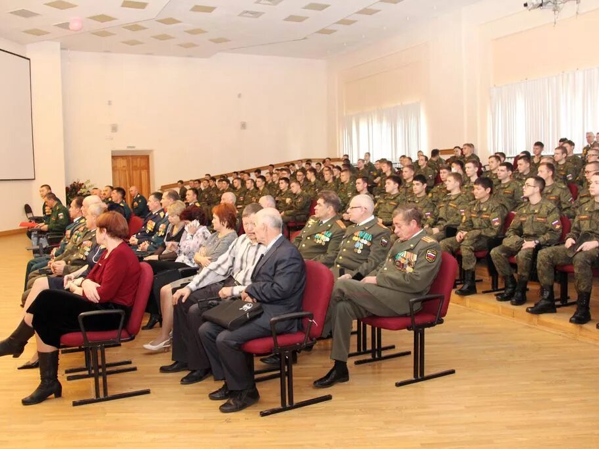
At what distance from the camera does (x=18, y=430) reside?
3.26 metres

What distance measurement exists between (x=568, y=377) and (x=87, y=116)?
1490cm

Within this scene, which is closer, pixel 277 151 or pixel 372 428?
pixel 372 428

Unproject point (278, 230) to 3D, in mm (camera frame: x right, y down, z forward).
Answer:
(-131, 39, 3700)

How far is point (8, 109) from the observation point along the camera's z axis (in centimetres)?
1355

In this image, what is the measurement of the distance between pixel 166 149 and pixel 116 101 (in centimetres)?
189

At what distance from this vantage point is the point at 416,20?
1387 centimetres

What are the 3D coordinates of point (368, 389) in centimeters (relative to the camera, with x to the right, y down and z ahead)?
(43, 105, 379)

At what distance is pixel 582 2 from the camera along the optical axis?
1021 centimetres

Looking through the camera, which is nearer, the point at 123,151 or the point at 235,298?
the point at 235,298

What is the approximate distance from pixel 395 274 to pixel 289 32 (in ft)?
40.0

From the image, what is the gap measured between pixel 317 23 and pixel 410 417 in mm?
12211

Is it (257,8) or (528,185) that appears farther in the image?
(257,8)

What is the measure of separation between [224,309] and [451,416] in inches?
55.6

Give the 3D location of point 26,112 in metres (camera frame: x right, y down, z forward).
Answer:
(-6.60, -2.71, 14.37)

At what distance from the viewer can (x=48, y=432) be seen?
323 centimetres

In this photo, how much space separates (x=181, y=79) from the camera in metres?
17.3

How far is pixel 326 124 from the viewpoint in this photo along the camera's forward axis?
1910 centimetres

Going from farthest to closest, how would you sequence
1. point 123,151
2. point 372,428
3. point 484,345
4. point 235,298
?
1. point 123,151
2. point 484,345
3. point 235,298
4. point 372,428

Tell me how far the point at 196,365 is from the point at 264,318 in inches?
32.7

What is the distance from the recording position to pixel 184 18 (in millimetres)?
13128

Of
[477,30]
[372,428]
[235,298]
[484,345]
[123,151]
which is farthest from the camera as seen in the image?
[123,151]

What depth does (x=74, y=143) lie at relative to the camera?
1603 centimetres
